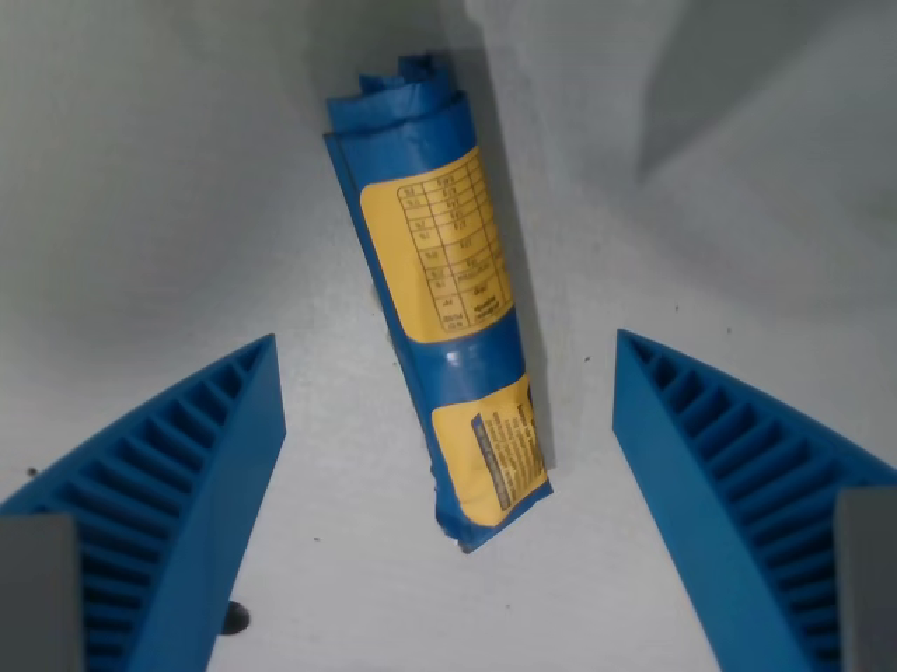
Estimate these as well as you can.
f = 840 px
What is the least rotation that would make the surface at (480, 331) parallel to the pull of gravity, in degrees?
73
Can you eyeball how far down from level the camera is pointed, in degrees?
64
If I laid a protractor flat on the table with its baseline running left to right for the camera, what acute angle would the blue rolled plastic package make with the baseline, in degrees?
77
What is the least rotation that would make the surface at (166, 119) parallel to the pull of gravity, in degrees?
90
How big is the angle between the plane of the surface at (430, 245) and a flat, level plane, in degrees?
14
